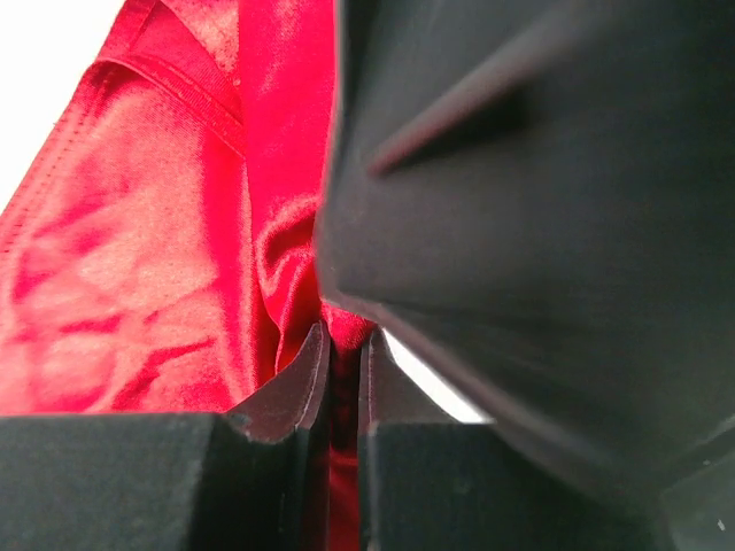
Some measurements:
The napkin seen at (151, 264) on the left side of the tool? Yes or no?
Yes
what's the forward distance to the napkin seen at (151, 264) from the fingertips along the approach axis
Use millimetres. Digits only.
25
